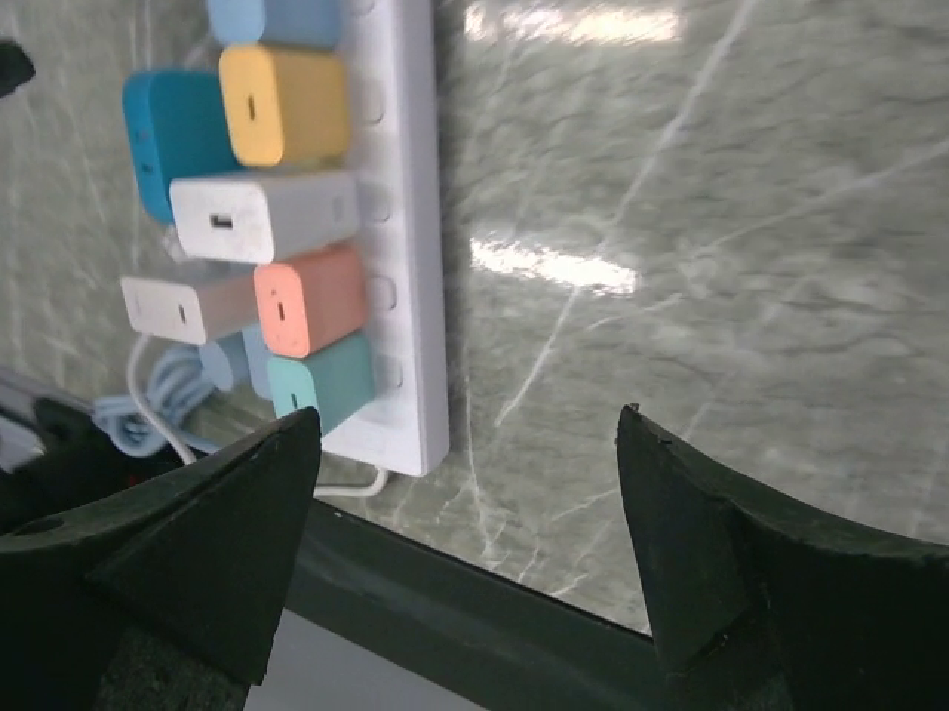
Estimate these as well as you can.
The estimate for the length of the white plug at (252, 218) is eight centimetres.
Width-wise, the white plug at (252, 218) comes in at three centimetres.
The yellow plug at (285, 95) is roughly five centimetres across.
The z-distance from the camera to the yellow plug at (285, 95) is twenty-two centimetres.
